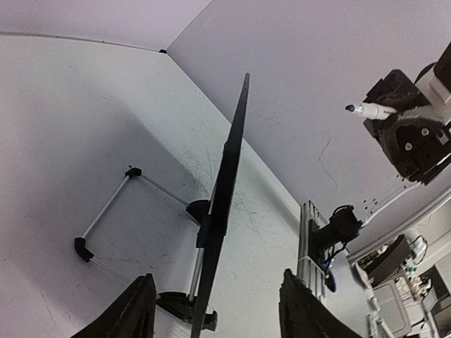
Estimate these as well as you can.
To point my fingers straight at the white marker at 370,110, up or down in my image?
=> up
how much left or right till im lined up with the white marker at 370,110
Give it in millimeters. A rough figure will do. Write numbers in words.
=> eighty-seven millimetres to the right
Still short of the white marker at 370,110 after the jaws advance 30 millimetres straight ahead?
=> yes
